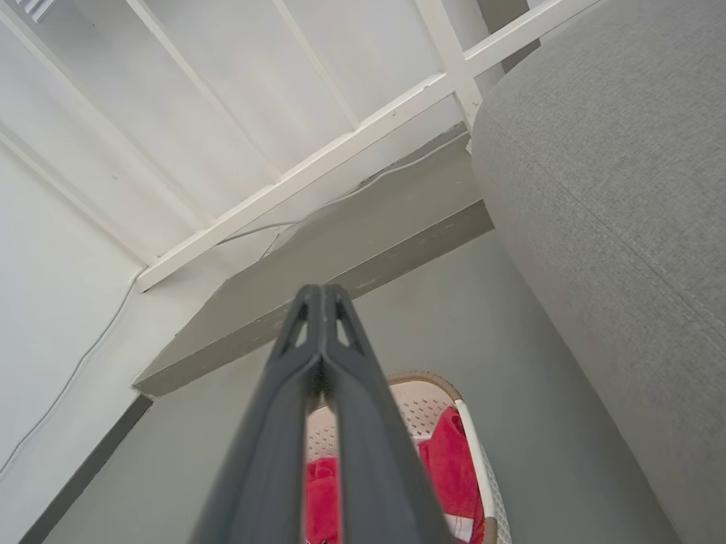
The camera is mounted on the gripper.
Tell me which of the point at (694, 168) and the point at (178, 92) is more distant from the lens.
The point at (178, 92).

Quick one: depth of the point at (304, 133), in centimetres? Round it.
101cm.

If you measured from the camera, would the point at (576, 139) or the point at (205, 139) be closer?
The point at (576, 139).

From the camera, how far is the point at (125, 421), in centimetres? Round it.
95cm.

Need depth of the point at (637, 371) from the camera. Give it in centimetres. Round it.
24cm.

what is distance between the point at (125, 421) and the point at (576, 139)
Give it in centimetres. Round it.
112cm.

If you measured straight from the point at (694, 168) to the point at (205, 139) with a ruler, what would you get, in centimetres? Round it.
98cm.

